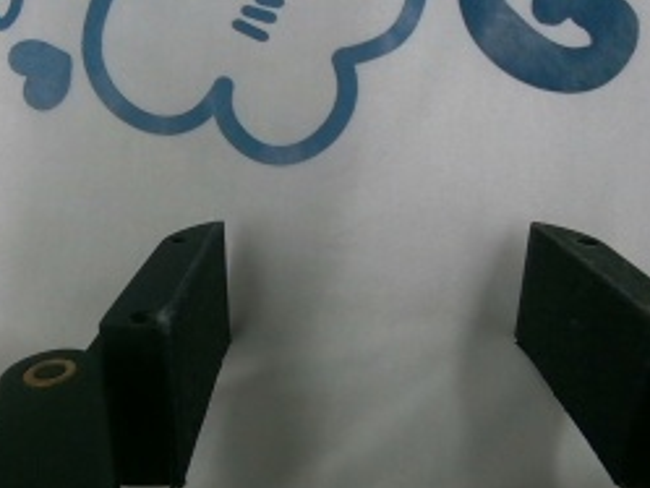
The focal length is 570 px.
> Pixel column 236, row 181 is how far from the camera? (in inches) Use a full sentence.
The range from the camera to pixel column 236, row 181 is 4.3 inches.
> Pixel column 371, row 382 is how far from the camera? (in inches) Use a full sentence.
The range from the camera to pixel column 371, row 382 is 3.9 inches.
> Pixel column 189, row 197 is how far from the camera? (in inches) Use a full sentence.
The range from the camera to pixel column 189, row 197 is 4.3 inches.
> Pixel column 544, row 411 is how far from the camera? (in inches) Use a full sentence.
The range from the camera to pixel column 544, row 411 is 3.9 inches.
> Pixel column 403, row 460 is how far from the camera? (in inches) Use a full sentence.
The range from the camera to pixel column 403, row 460 is 3.8 inches.
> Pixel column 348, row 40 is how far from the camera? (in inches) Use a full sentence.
The range from the camera to pixel column 348, row 40 is 4.6 inches.
